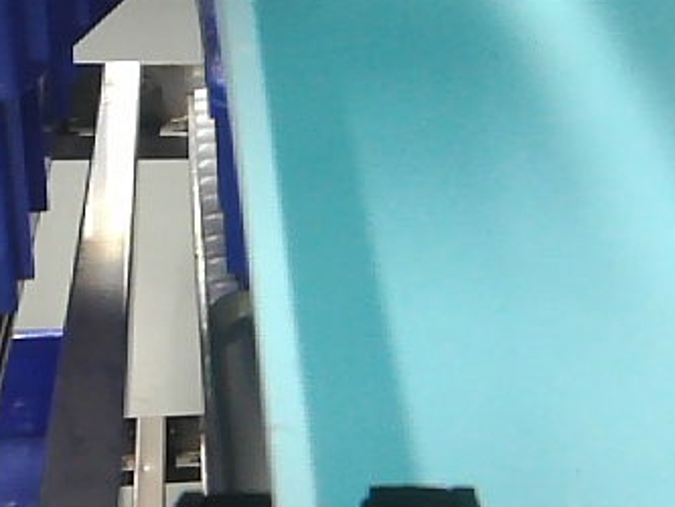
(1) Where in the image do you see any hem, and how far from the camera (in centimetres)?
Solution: can't see any hem
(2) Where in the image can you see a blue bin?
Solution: [657, 333]
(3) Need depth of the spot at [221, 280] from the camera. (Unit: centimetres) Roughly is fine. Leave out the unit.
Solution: 72
